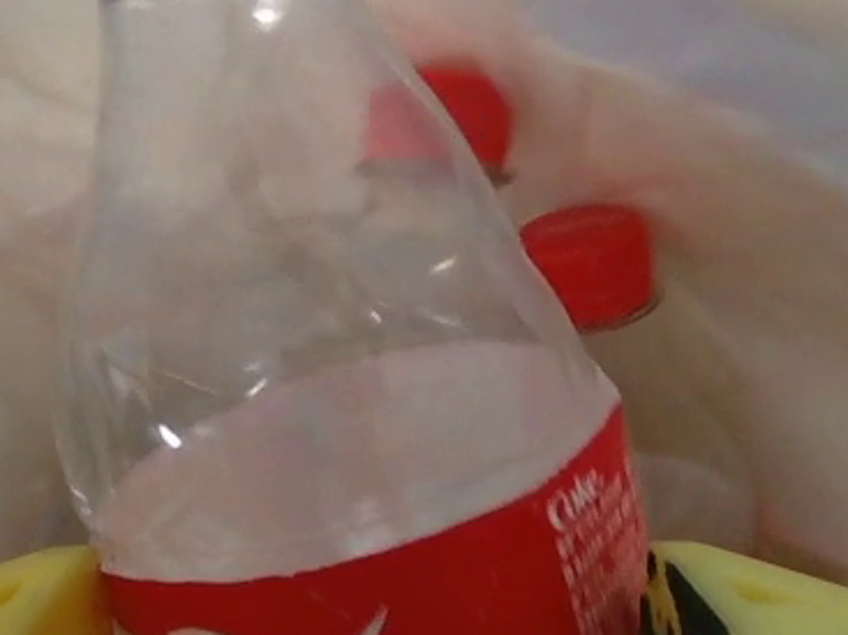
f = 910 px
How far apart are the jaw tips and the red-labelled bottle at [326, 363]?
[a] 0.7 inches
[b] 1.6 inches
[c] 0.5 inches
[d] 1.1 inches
[d] 1.1 inches
